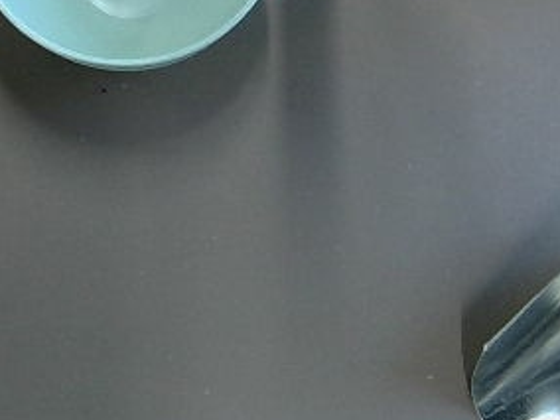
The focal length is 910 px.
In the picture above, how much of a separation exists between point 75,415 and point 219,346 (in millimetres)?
71

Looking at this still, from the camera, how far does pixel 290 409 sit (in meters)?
0.414

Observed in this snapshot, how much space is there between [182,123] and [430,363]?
156mm

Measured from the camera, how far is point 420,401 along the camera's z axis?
0.422m

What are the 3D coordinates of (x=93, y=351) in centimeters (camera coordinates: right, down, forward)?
(-8.4, 6.4, 40.8)

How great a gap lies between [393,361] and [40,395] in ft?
0.519

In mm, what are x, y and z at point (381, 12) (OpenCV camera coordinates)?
(48, -95, 444)

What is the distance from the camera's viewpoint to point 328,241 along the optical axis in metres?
0.426

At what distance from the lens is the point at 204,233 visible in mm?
420

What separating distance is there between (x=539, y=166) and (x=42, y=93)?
0.234 metres

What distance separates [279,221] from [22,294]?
4.81 inches

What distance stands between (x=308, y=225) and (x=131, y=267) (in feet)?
0.275

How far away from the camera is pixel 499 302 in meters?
0.431

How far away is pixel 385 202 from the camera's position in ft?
1.416

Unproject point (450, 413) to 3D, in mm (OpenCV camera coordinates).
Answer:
(74, 89, 422)

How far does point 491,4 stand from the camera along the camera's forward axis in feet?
1.477

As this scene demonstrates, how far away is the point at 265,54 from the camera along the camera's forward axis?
1.427 feet

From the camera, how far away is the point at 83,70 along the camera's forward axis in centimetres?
42.4

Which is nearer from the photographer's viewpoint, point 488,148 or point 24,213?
point 24,213
